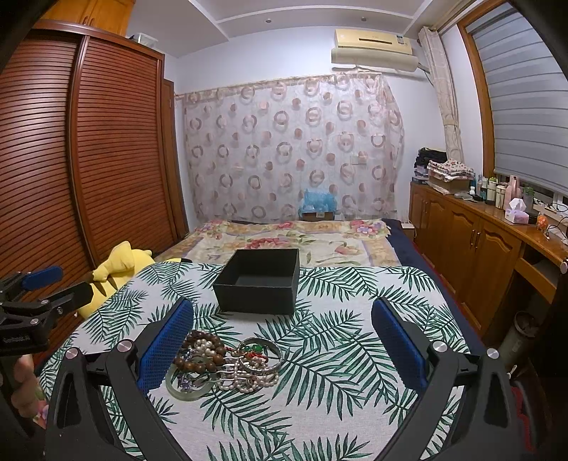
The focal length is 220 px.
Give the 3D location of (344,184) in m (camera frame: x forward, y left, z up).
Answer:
(2.094, -0.620, 0.555)

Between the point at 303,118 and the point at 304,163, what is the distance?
46.7cm

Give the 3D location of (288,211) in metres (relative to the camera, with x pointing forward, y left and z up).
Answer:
(2.279, -0.062, 0.291)

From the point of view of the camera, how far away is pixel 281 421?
17.2 cm

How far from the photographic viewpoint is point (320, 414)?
0.177 metres

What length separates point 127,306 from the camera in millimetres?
359

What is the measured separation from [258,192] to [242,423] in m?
2.195

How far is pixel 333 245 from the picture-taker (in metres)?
1.232

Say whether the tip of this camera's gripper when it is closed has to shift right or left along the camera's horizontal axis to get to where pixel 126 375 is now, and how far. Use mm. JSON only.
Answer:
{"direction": "left", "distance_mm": 53}

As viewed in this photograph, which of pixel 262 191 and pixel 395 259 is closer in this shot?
pixel 395 259

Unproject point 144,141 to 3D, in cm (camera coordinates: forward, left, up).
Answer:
(106.2, 85.9, 60.8)

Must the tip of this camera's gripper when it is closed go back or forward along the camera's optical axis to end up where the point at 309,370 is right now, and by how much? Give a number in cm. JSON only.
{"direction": "forward", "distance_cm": 10.6}

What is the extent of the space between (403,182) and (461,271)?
1.185 meters

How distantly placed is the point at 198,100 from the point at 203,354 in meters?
2.531

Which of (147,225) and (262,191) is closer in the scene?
(147,225)

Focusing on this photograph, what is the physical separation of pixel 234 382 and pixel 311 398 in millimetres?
92

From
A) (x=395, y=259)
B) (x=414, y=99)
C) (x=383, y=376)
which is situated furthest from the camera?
(x=414, y=99)

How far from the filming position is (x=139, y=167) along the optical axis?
41.52 inches

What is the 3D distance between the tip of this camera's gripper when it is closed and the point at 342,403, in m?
0.168

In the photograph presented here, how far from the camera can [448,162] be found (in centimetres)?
141.2

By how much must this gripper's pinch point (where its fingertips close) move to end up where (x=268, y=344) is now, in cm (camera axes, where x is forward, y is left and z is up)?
(14.5, 2.0, -10.7)

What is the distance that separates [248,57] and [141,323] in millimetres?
2535

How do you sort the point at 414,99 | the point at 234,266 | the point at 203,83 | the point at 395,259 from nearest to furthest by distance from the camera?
the point at 234,266 → the point at 395,259 → the point at 414,99 → the point at 203,83

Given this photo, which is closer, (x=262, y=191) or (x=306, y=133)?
(x=306, y=133)

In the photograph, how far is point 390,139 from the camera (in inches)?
71.62

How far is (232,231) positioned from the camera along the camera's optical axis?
60.24 inches

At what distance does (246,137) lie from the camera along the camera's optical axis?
204.8cm
